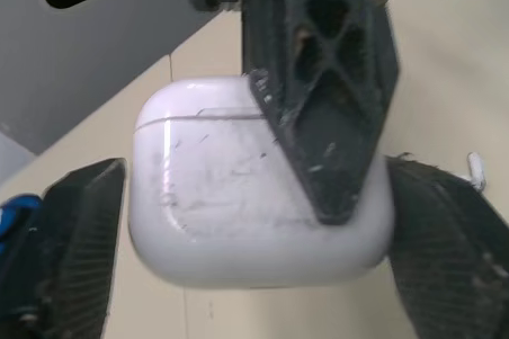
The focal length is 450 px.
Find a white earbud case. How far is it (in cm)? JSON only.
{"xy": [204, 189], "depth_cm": 8.3}
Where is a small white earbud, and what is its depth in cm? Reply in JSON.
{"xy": [474, 166], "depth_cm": 22.6}
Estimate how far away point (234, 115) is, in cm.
9.1
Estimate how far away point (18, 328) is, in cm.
5.7
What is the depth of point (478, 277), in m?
0.062
